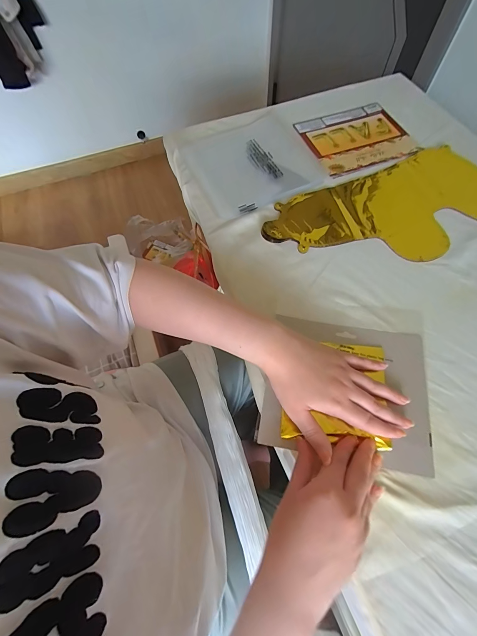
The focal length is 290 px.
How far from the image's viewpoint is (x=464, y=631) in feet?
0.836

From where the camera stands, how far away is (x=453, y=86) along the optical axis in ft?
2.528

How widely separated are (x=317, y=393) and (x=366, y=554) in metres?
0.159

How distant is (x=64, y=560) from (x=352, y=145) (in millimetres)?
676

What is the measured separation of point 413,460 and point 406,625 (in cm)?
14.0

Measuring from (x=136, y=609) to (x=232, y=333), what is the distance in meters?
0.234

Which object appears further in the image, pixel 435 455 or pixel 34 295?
pixel 435 455

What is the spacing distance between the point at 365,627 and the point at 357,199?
0.546 meters

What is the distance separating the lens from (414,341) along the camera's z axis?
0.375 meters

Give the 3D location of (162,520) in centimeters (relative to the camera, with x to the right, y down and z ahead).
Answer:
(-7.1, 19.0, 27.0)

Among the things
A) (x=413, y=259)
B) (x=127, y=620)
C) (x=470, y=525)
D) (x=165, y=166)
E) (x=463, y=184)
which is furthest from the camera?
(x=165, y=166)

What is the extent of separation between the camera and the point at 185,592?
25.8cm

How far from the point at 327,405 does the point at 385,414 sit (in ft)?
0.241

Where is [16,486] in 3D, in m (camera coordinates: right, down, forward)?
(-0.133, 0.101, 0.173)

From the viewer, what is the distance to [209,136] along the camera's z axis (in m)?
0.564

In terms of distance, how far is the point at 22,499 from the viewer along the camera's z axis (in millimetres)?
173

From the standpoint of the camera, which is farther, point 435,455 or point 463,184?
point 463,184

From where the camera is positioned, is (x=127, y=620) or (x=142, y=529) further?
(x=142, y=529)

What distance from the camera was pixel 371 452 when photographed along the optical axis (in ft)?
1.009

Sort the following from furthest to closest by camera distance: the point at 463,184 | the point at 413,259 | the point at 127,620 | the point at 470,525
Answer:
the point at 463,184 → the point at 413,259 → the point at 470,525 → the point at 127,620

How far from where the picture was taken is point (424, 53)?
2.376ft

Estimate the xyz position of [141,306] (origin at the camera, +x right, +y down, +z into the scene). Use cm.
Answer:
(-11.3, -1.4, 33.2)

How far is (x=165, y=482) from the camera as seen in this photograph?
31.3 centimetres
